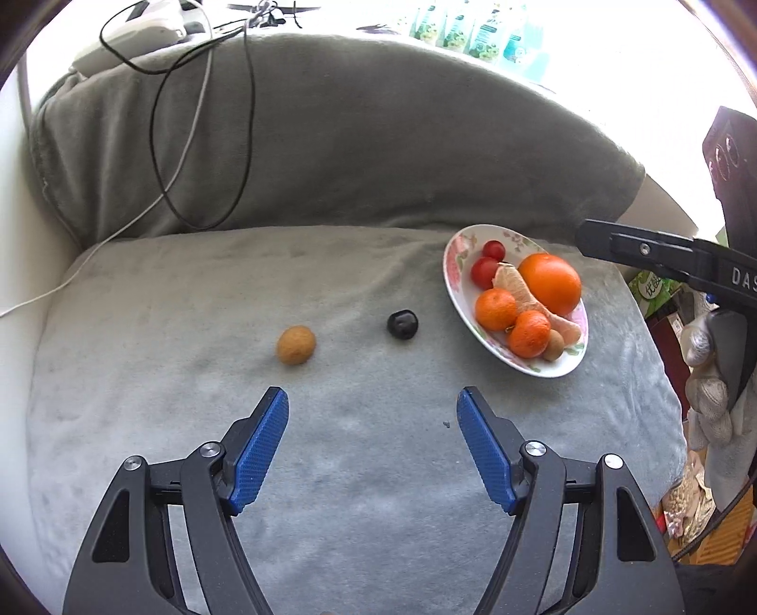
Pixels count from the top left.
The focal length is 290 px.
How far is it from the grey cushion at pixel 189,293 over to the brown round fruit at pixel 295,344 (meters)? Tell me briefly. -> I'd say 0.119 m.
Would you mind estimating how wide the dark plum-like fruit at pixel 402,324 is (meters)? Tell me briefly. -> 0.026 m, roughly.
From this photo, how wide is the brown round fruit at pixel 295,344 (meters)? Tell me briefly. -> Around 0.031 m, I'd say.
Which object has the greater depth, the dark plum-like fruit at pixel 402,324 or the brown round fruit at pixel 295,344? Tell me briefly. -> It would be the dark plum-like fruit.
